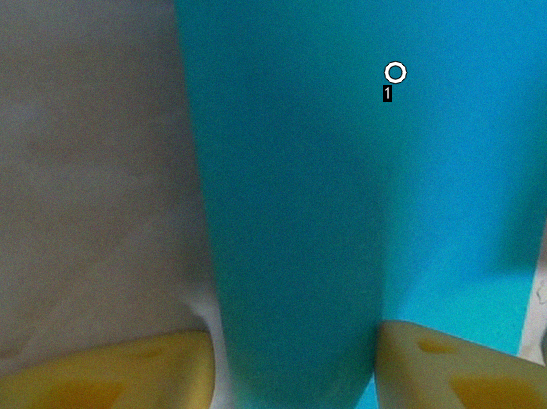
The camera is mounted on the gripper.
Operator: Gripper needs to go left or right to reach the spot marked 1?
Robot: Right.
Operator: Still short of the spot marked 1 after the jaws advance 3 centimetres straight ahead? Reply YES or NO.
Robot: NO.
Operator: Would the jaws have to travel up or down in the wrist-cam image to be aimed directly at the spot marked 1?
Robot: Up.
